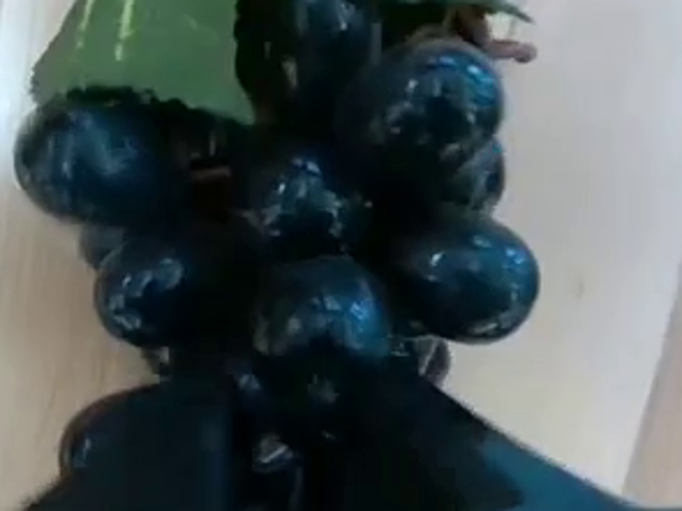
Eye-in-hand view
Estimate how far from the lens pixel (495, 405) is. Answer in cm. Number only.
15.2
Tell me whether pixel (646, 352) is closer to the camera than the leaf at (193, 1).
No.
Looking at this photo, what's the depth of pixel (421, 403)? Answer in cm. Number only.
8.6
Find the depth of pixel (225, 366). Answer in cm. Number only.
9.3
